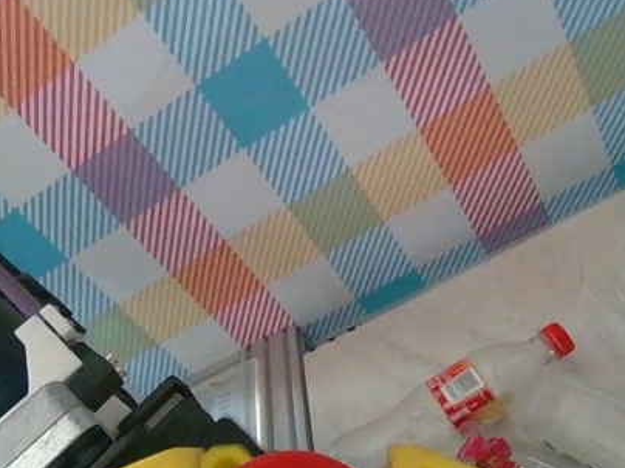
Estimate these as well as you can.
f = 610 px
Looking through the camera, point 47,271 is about 74 centimeters away.
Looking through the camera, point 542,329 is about 55 centimeters away.
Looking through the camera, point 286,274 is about 77 centimeters away.
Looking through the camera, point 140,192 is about 69 centimeters away.
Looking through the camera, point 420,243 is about 77 centimeters away.
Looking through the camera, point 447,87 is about 66 centimeters away.
